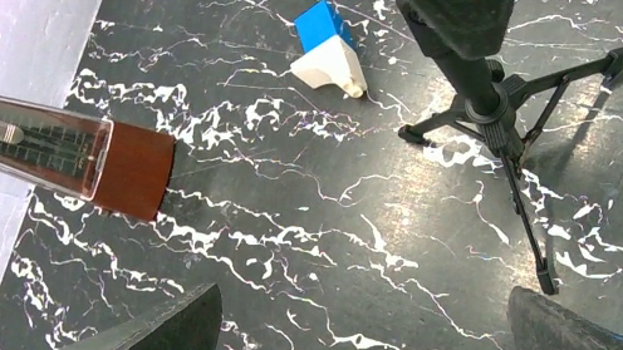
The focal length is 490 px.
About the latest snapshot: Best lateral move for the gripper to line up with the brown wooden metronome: left.
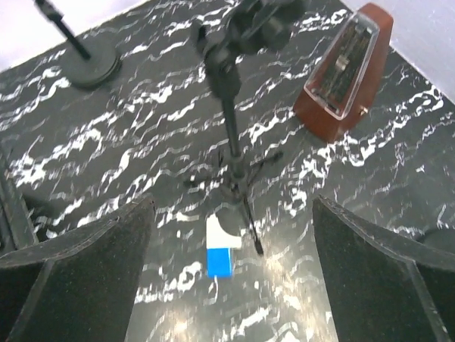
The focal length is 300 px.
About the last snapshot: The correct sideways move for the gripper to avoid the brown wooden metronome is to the left.
